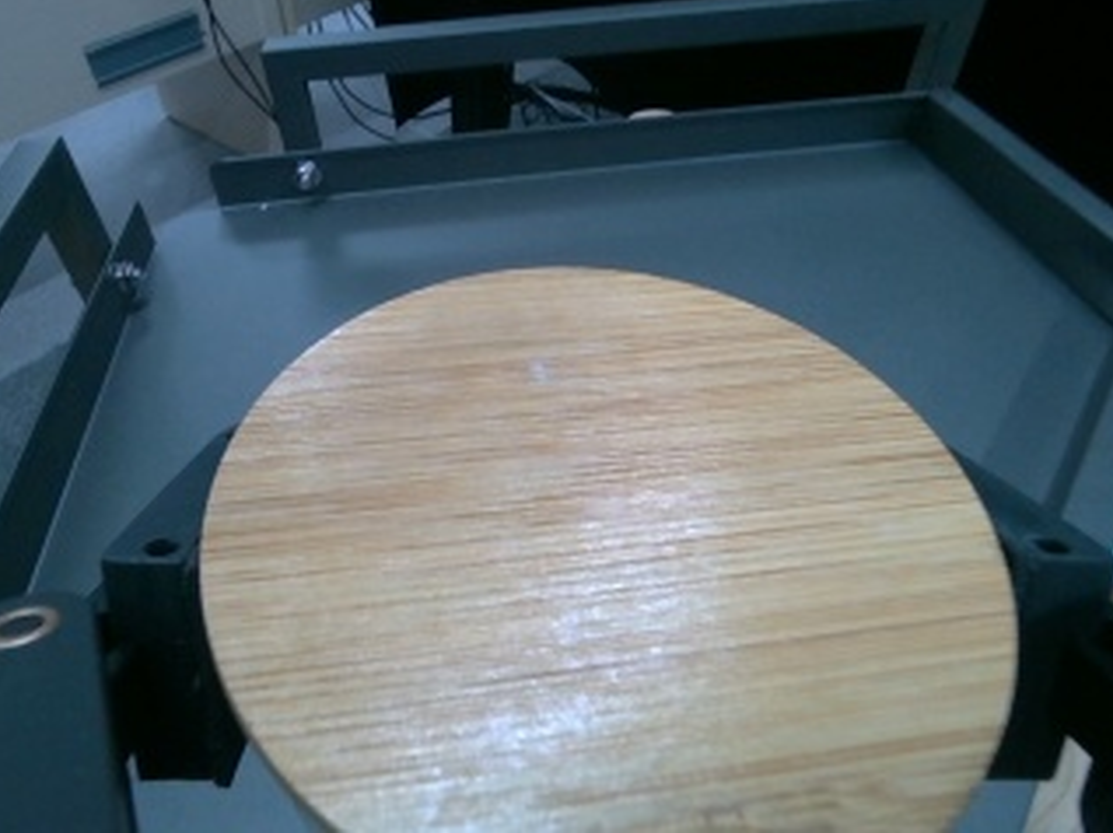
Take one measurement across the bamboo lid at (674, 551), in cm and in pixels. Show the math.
Actual span ≈ 7.2 cm
Edges: (201, 551), (999, 551)
Span in the image = 999 - 201 = 798 px
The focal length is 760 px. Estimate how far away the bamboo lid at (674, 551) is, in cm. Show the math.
Depth = focal length · actual span / span in the image = 760 · 7.2 / 798 = 6.9 cm
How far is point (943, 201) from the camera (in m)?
0.265
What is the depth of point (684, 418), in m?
0.078
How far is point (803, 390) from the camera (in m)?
0.082
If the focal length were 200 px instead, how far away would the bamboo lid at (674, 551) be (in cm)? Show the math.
Depth = focal length · actual span / span in the image = 200 · 7.2 / 798 = 1.8 cm
